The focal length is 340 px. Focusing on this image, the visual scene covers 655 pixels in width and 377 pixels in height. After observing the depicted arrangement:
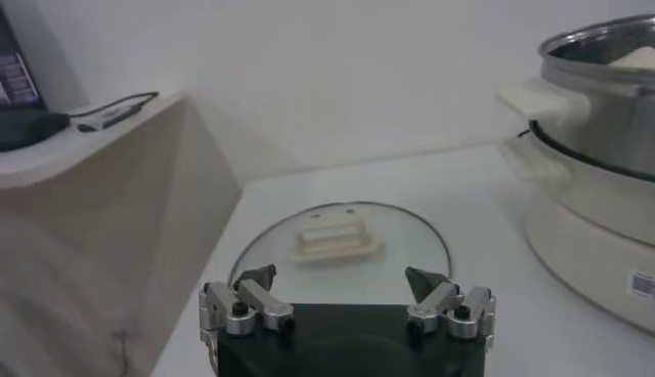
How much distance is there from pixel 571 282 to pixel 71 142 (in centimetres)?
57.1

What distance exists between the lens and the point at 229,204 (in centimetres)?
73.4

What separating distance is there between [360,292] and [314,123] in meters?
0.36

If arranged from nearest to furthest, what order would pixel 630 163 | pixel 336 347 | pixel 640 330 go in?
pixel 336 347, pixel 630 163, pixel 640 330

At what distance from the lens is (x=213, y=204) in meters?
0.74

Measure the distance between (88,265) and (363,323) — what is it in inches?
36.88

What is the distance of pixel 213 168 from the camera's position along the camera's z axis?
697 millimetres

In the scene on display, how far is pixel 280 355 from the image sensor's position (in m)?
0.13

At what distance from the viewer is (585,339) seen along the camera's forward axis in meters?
0.29

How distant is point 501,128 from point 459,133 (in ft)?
0.26

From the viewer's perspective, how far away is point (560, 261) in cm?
33.2

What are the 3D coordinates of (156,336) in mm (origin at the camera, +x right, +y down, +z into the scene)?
(-496, 419, 957)

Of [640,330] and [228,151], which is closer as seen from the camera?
[640,330]

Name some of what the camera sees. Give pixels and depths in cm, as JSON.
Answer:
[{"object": "cover", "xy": [338, 247], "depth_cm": 40.0}]

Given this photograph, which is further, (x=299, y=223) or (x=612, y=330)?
(x=299, y=223)

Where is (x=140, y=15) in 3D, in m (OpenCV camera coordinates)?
(-0.323, -0.297, 0.571)

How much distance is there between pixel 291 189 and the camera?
2.061ft

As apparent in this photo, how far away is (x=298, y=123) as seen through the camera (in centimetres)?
64.4
